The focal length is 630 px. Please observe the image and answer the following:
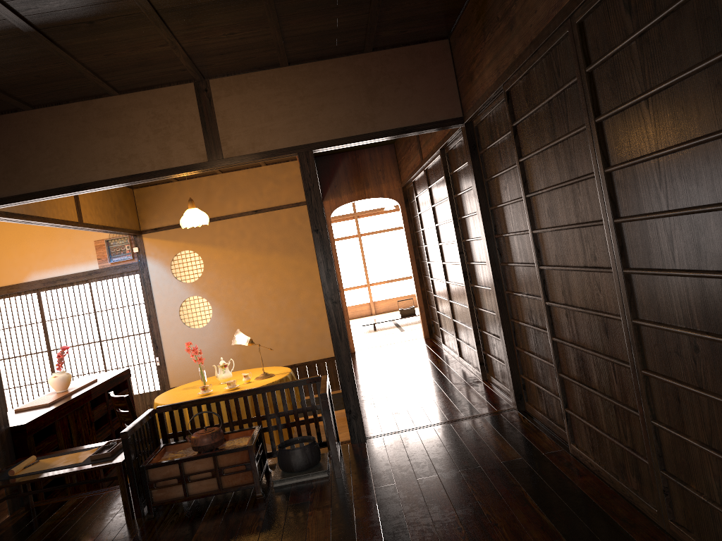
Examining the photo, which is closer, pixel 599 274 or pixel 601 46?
pixel 601 46

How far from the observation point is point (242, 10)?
3234 millimetres

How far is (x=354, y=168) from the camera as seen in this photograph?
8.14 meters

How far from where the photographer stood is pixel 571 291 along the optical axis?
295 cm

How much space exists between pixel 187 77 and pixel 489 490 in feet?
10.2

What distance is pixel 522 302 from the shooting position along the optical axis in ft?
13.0

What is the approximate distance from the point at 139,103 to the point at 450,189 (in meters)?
2.56

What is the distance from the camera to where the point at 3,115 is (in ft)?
13.6

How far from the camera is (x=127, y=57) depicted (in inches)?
141

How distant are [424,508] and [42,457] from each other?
2550mm

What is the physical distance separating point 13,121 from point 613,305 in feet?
12.6

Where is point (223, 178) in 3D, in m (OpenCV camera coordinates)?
(-1.77, -0.95, 8.07)

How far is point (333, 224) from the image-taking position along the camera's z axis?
16561mm

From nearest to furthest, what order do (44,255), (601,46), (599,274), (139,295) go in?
(601,46) → (599,274) → (44,255) → (139,295)

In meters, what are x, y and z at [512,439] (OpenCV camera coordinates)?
(0.90, 1.12, 3.72)

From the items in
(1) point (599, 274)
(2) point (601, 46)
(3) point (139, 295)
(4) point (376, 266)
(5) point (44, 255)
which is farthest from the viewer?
(4) point (376, 266)

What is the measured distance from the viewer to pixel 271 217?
8.08m

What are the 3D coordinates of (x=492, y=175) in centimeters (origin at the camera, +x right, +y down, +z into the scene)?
(86, -51, 408)

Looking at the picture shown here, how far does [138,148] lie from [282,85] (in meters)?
1.05

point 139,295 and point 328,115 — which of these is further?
point 139,295

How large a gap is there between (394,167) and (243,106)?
4136 mm

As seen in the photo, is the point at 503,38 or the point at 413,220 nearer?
the point at 503,38

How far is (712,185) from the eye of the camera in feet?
5.72
